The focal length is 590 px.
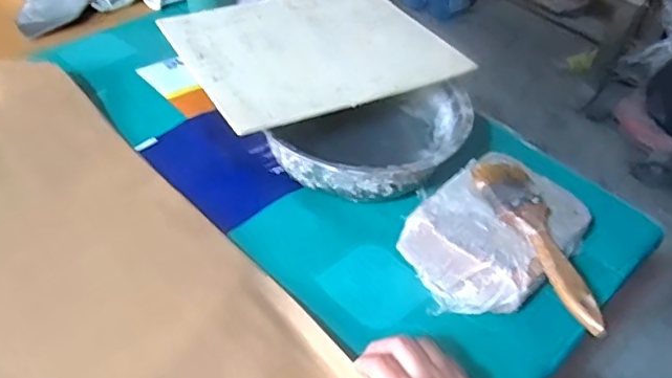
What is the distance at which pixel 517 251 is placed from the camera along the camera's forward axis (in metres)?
0.502

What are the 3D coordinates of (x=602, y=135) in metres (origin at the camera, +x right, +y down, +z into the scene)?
(0.798, -0.161, 1.820)

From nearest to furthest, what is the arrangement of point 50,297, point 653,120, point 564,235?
point 50,297 < point 564,235 < point 653,120

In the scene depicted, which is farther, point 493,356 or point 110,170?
point 110,170

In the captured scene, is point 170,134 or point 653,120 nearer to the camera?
point 170,134

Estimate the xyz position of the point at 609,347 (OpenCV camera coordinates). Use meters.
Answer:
(0.544, 0.316, 1.211)

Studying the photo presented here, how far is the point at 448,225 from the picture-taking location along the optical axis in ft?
1.690

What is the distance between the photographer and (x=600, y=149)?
70.49 inches

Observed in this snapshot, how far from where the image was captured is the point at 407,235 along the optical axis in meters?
0.539

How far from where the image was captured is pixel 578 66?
6.580 ft

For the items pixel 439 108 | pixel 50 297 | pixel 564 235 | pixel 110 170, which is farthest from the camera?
pixel 439 108

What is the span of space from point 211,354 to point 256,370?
37 mm

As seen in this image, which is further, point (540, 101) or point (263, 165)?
point (540, 101)

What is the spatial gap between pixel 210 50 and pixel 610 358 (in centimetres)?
101.5

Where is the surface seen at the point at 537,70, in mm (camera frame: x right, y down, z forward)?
(660, -389, 1980)

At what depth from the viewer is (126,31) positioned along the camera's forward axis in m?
0.793

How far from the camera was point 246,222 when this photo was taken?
572 mm

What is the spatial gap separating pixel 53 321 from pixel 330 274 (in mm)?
235

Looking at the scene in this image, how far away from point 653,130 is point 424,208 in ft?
4.841

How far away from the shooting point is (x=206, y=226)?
556mm

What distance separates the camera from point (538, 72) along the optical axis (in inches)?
77.70

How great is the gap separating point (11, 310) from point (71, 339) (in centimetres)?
6.3

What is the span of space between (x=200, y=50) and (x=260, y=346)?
327 mm
